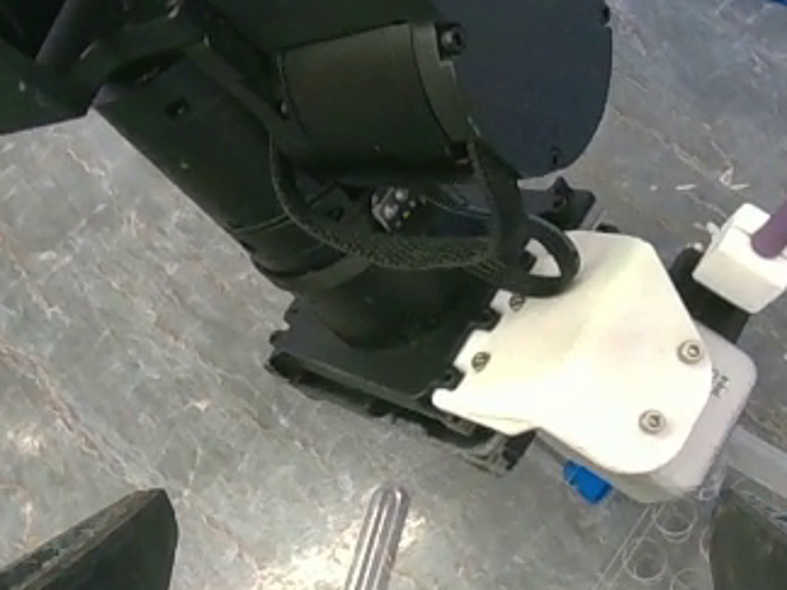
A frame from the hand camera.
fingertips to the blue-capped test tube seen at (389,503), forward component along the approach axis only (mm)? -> about 136 millimetres
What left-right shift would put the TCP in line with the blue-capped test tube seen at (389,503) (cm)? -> left 2.2 centimetres
